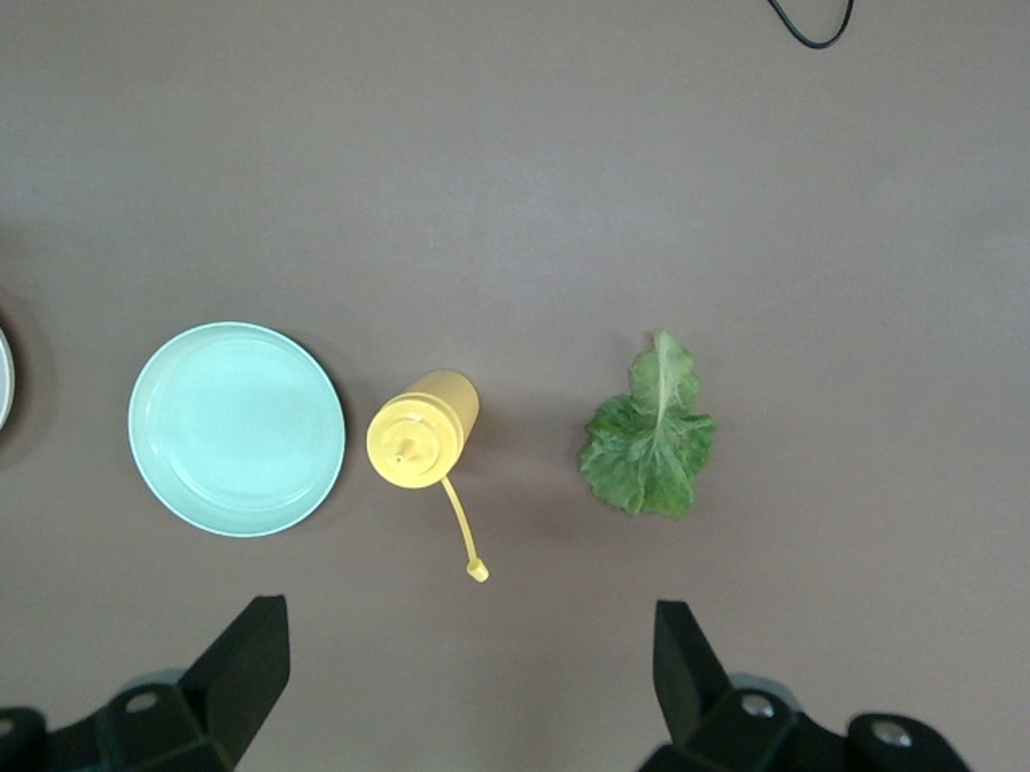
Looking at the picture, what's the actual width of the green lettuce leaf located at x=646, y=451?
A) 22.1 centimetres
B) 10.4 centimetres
B
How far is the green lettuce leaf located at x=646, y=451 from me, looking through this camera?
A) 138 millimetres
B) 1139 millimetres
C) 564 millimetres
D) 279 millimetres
C
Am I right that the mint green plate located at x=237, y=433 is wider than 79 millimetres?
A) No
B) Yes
B
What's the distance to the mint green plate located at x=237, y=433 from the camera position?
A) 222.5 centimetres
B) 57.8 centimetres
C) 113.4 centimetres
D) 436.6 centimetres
B
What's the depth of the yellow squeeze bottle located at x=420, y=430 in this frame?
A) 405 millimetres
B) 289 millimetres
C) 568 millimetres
A
